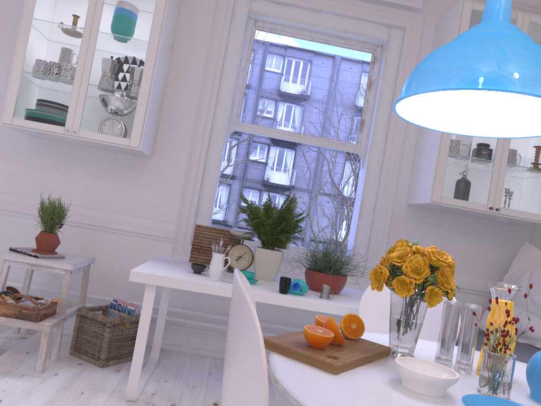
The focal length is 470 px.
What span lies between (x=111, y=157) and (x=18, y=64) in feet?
2.53

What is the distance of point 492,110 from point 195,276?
151 cm

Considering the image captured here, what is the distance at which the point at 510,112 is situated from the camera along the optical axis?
1.72m

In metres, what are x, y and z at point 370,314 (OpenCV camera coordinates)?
(0.44, 0.49, 2.06)

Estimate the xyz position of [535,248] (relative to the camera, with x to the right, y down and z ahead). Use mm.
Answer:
(1768, 301, 3127)

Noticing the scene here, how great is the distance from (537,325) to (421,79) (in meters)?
2.12

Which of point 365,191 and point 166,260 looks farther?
point 365,191

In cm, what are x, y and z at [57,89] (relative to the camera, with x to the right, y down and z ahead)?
(-126, -67, 276)

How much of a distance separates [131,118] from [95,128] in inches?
8.6

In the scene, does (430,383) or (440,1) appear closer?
(430,383)

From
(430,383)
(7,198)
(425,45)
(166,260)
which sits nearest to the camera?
(430,383)

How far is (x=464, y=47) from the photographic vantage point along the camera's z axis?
1.38 meters

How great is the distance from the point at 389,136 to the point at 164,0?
5.67 ft

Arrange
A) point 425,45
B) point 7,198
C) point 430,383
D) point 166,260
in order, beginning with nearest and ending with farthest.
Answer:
point 430,383
point 166,260
point 7,198
point 425,45

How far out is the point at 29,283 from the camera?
289 cm

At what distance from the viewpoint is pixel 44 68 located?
9.06 feet

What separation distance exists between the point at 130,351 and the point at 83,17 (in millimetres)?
1999

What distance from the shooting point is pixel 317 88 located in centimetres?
343

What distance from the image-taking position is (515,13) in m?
2.98

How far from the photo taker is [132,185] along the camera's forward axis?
3172 millimetres

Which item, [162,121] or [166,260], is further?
[162,121]

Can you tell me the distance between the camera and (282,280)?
2250 mm

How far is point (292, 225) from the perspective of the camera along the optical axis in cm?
266
